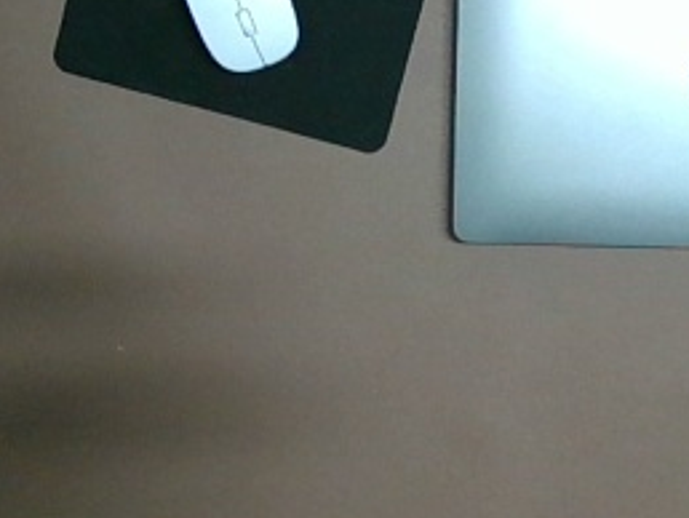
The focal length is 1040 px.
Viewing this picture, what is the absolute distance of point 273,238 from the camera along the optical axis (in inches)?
25.00

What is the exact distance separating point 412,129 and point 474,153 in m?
0.040

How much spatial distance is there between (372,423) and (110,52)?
0.277 meters

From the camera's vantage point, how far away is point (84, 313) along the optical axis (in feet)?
2.139

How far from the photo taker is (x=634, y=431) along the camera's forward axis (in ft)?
2.101

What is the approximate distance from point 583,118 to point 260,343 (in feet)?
0.783

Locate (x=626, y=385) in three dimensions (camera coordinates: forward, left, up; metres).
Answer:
(0.635, -0.173, -0.077)

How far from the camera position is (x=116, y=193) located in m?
0.637

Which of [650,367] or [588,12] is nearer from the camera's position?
[588,12]

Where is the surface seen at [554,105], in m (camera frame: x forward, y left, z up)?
(0.602, -0.124, 0.091)

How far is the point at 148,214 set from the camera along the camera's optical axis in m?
0.638

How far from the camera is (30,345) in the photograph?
0.658 metres

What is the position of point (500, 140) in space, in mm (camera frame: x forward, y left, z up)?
(608, -93, 71)

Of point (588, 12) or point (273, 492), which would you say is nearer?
point (588, 12)

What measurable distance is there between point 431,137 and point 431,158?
0.013 m

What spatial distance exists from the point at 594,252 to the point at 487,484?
0.159 meters

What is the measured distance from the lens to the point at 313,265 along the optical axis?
0.636 meters

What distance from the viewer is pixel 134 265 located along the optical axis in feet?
2.114

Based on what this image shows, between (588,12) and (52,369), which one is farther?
(52,369)

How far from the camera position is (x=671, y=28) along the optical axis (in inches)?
23.17

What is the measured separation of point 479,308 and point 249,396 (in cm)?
15.2
